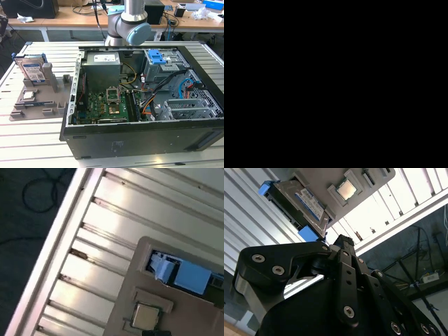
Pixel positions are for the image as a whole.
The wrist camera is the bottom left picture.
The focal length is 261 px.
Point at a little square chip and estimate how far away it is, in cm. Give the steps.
Pixel: (145, 316)
Edges: (134, 314), (157, 321)
Apparent size = √((157 − 134)² + (321 − 314)²) = 24 px
Actual size ≈ 3.4 cm
Depth = focal length × actual size / apparent size = 261 × 3.4 / 24 = 37.0 cm
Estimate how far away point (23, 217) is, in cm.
119.1
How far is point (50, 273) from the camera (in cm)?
36.8
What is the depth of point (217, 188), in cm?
37.6
